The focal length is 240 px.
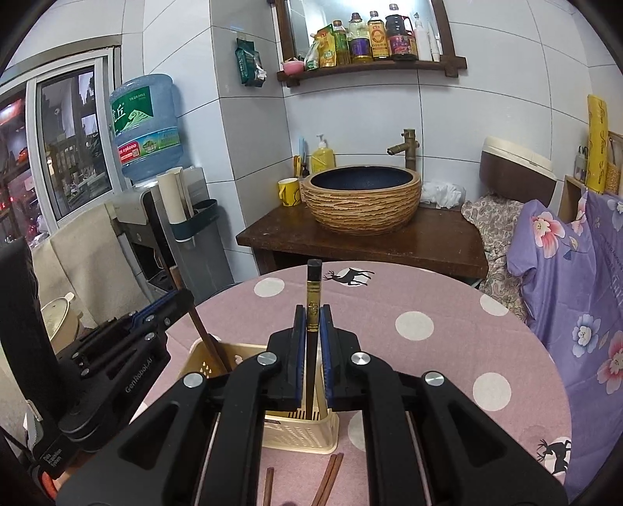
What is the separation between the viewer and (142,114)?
0.539m

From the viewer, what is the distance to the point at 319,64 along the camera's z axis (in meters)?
0.705

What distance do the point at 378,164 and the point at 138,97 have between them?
0.908m

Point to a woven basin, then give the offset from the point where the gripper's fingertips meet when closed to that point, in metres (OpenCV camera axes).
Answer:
(362, 202), offset (0.127, -0.159, 0.458)

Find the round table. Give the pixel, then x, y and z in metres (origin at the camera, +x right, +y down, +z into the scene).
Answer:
(428,350), at (0.187, 0.159, 0.327)

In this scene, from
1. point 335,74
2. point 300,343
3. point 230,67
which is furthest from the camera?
point 335,74

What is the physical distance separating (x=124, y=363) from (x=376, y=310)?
0.409 metres

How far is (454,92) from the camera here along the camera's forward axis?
620 mm

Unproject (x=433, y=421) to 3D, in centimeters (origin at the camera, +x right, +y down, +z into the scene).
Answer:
(3.3, 4.7, 4.7)

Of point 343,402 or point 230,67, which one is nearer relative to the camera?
point 343,402

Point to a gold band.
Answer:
(314, 296)

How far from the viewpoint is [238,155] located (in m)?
0.761

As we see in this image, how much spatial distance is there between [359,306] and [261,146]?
2.358 feet

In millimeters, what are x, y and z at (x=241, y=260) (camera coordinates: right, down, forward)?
(-290, 38, 964)

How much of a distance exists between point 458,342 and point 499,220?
481 millimetres

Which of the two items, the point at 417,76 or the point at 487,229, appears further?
the point at 417,76

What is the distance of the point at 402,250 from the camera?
0.584m

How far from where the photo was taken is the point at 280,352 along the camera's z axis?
8.2 cm

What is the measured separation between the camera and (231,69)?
0.619 m

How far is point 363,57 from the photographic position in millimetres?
626
